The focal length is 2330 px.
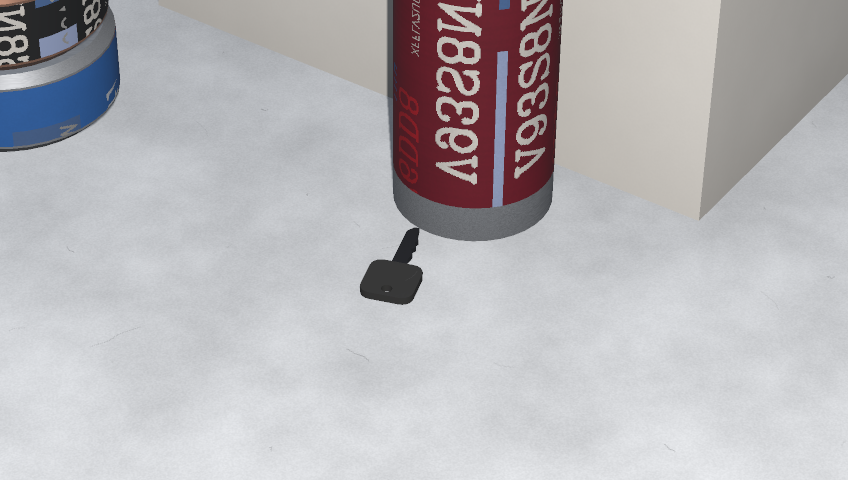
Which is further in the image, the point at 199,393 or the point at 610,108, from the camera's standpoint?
the point at 610,108

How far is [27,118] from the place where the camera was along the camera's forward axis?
0.882 m

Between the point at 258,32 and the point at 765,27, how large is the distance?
21.8 centimetres

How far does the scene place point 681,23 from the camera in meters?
0.821

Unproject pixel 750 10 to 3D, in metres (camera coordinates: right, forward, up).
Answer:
(0.116, 0.831, 0.082)

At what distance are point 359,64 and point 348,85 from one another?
1.1 centimetres

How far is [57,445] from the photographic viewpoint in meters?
0.763

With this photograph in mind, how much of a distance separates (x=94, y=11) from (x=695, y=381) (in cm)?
27.3

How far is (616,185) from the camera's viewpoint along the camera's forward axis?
2.883ft

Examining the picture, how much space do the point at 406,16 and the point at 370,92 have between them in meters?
0.122

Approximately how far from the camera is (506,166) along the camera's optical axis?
2.737 feet

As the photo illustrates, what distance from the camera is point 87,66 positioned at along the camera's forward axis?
887 mm

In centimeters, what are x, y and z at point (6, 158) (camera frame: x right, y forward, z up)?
(-16.0, 89.1, 3.1)

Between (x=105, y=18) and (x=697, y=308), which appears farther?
(x=105, y=18)

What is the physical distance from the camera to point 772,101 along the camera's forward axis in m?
0.883

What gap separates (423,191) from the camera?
847 mm

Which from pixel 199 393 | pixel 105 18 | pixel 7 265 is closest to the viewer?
pixel 199 393

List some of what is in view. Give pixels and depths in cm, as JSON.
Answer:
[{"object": "key", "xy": [394, 274], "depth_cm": 83.1}]
